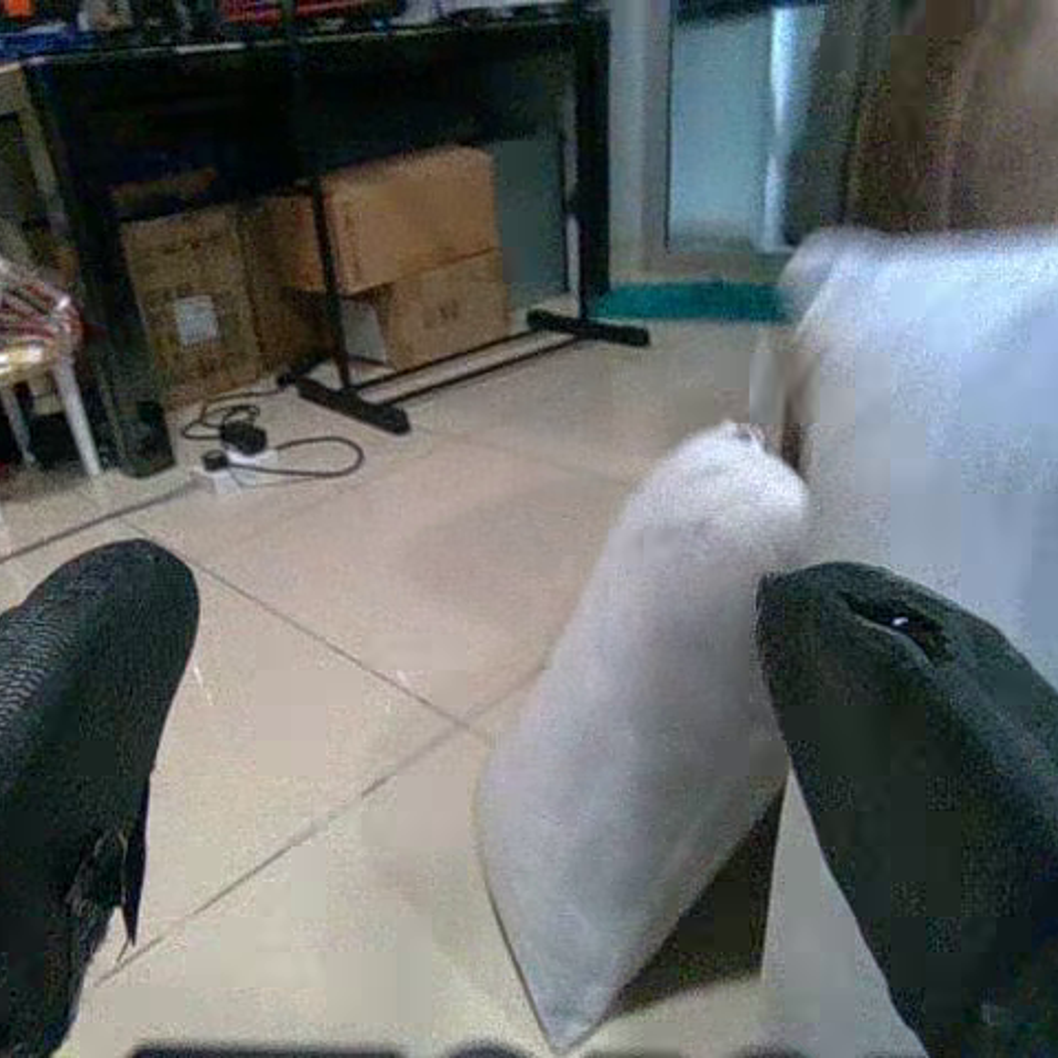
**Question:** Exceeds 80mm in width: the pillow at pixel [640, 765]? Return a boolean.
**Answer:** true

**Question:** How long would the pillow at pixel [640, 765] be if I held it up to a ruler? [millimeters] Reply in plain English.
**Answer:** 391mm, roughly.

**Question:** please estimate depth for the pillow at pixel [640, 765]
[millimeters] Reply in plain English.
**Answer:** Estimated at 574mm.

